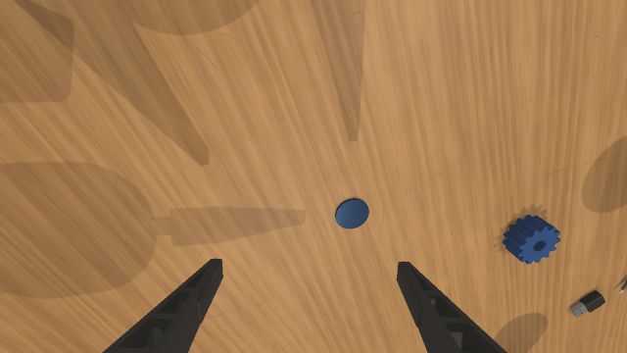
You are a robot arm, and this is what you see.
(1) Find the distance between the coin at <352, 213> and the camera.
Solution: 20.8 centimeters, roughly.
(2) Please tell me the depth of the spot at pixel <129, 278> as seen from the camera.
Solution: That's 20.0 centimeters.
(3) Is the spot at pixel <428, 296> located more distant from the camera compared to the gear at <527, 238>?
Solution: no
